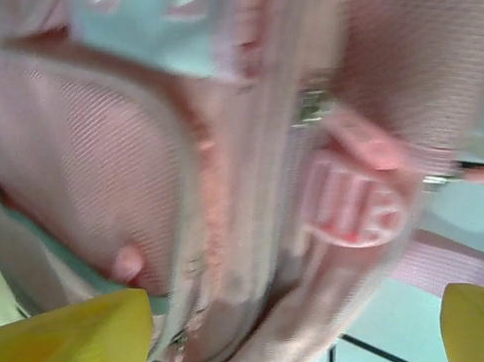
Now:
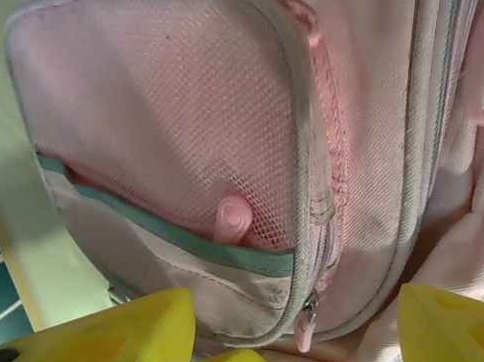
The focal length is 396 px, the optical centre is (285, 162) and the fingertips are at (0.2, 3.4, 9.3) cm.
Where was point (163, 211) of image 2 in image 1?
[73, 245]
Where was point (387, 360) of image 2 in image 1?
out of view
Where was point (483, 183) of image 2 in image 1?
[308, 267]
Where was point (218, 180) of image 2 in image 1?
[122, 231]
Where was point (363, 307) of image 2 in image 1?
[225, 347]
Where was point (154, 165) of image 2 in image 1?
[76, 206]
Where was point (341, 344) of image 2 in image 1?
out of view
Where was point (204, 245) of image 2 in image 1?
[101, 280]
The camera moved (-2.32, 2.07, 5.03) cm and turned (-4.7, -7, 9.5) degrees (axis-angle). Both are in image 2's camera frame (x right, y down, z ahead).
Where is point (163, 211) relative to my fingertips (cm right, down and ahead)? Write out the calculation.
Same point in image 1: (73, 245)
Lens distortion: small
Without the rotation = (73, 245) rotated by (4.7, 7, -9.5) degrees = (147, 236)
Disparity in y = 236 - 211 = 25 px
Pixels from centre = 236 - 162 = 74 px
Depth = (focal length * move down - pixels from centre * move ahead) / disparity = (396 * 2.07 - 74 * 5.03) / 25 = (819.72 - 372.22) / 25 = 447.5 / 25 = 17.9 cm
Right of the camera = (x - centre x) * depth / focal length = (163 - 285) * 17.9 / 396 = -5.5 cm
Down from the camera = (y - centre y) * depth / focal length = (211 - 162) * 17.9 / 396 = 2.2 cm
From the fingertips = (right, down, depth) - fingertips = (-5.5, 2.2, 17.9) - (0.2, 3.4, 9.3) = (-5.7, -1.2, 8.6) cm
Would closing now pinch that exact spot? no
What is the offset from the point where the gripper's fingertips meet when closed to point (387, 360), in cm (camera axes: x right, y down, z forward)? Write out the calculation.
Same point in image 1: out of view, so can't triangulate
Depth ~ 15.1 cm
Right of the camera = (x - centre x) * depth / focal length = (387 - 285) * 15.1 / 396 = 3.9 cm
Down from the camera = (y - centre y) * depth / focal length = (360 - 162) * 15.1 / 396 = 7.5 cm
From the fingertips = (right, down, depth) - fingertips = (3.9, 7.5, 15.1) - (0.2, 3.4, 9.3) = (3.7, 4.1, 5.8) cm
Would closing now pinch that exact spot? no
